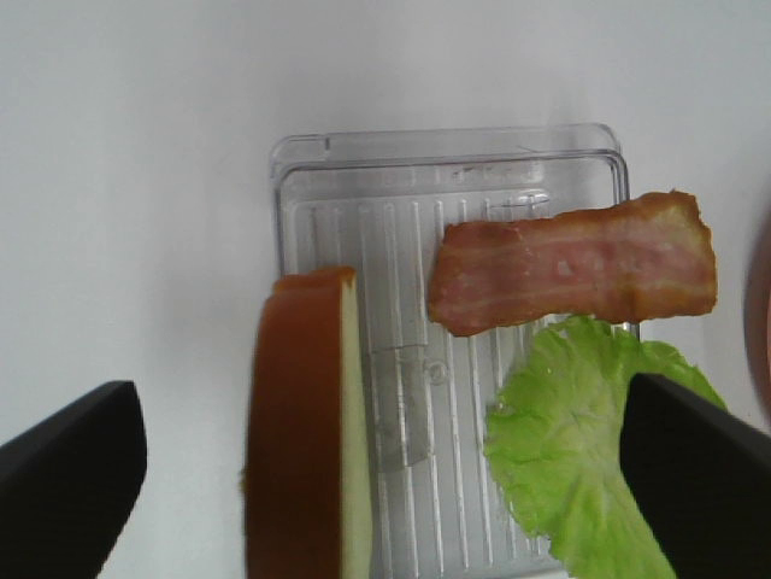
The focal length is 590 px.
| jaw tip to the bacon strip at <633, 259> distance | 13.5 centimetres |
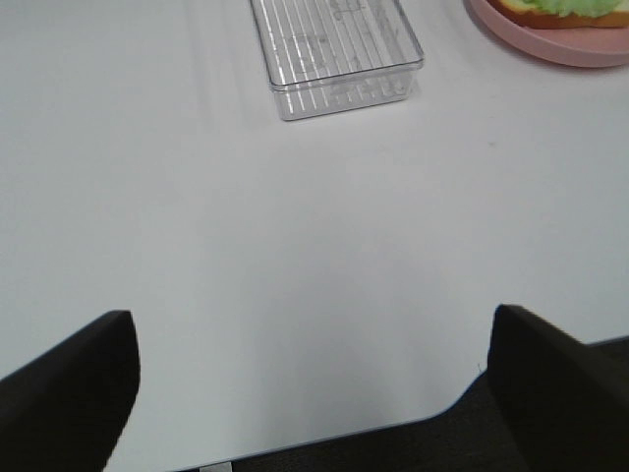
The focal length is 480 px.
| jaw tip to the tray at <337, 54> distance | 40.3 centimetres |
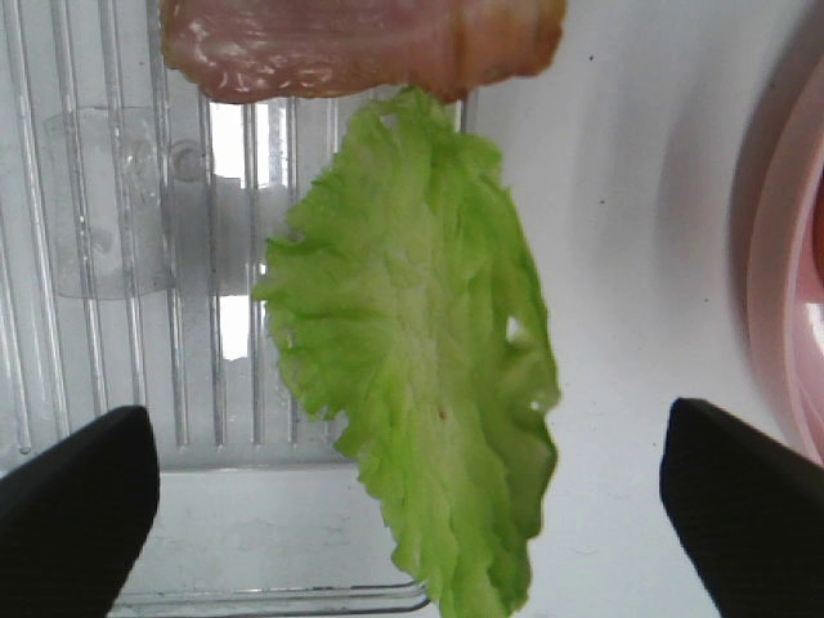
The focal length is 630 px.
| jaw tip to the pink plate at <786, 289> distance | 11.4 centimetres |
